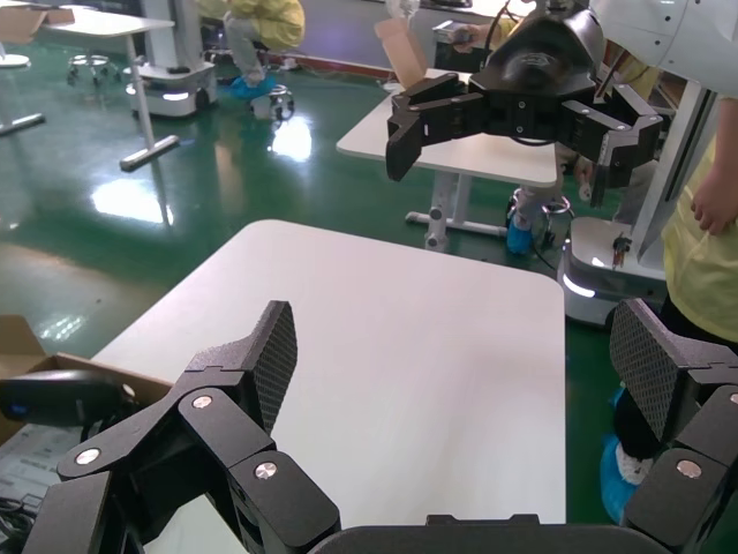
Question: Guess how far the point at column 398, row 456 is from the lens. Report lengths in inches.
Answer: 22.4 inches

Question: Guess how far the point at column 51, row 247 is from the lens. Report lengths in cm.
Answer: 237.4 centimeters

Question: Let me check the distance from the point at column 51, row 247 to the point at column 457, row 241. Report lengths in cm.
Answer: 186.3 centimeters

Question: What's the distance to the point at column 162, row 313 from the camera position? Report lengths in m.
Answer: 0.751 meters

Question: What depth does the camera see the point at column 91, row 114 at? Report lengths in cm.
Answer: 387.4 centimeters

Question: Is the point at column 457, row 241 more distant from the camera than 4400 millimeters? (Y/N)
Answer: N

